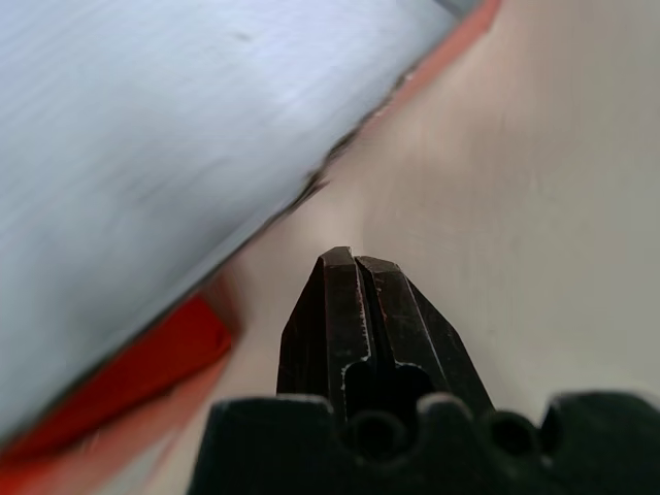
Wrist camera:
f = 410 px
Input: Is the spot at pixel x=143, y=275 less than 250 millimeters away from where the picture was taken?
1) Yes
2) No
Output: 1)
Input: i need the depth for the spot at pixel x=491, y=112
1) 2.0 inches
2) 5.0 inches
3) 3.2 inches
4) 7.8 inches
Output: 2)
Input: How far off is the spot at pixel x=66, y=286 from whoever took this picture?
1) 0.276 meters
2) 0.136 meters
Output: 2)
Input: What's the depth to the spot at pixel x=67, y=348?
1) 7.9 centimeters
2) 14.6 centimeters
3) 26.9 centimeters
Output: 2)
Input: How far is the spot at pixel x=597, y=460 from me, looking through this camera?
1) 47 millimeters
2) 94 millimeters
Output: 1)
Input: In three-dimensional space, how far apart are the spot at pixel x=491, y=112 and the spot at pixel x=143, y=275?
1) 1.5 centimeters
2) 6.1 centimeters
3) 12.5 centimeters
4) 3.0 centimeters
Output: 3)
